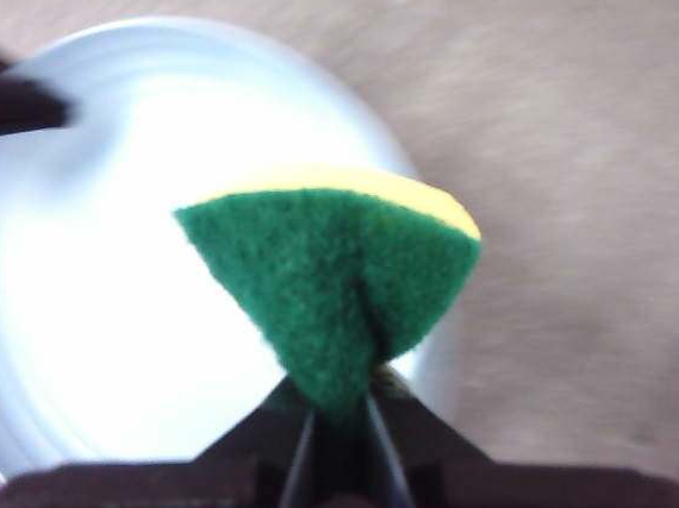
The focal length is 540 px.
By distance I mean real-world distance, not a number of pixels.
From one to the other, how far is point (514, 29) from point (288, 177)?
0.32 meters

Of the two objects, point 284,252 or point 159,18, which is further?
point 159,18

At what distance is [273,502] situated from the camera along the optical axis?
64 millimetres

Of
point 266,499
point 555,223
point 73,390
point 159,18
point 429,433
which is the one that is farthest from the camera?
point 159,18

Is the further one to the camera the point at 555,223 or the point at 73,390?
the point at 555,223

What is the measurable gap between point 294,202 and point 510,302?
23.8 centimetres

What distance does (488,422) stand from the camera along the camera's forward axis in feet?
0.92

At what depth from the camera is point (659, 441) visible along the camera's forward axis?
258 mm

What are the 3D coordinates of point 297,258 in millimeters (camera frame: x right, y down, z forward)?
(-7, 1, 92)

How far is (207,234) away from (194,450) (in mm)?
158

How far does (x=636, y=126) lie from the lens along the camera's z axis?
332 mm

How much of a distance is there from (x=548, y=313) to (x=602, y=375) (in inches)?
1.59

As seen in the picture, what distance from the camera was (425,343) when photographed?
303 millimetres

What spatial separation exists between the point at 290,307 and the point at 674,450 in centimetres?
24.7

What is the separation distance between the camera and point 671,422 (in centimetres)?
26.1

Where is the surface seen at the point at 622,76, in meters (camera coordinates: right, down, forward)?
(0.182, -0.114, 0.348)

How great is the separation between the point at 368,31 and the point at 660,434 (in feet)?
1.05

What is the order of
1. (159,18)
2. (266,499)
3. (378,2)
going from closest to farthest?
(266,499) < (378,2) < (159,18)

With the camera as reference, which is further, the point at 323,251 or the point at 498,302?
the point at 498,302

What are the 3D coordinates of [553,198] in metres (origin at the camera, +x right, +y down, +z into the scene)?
(0.128, -0.034, 0.323)

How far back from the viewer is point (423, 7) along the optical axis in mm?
403

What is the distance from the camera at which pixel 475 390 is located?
0.29m

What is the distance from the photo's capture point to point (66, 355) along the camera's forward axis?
228mm
